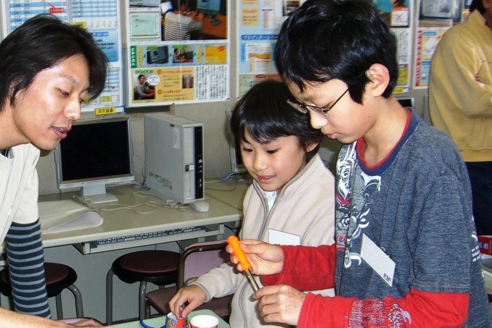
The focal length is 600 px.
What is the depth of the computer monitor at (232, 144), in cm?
342.6
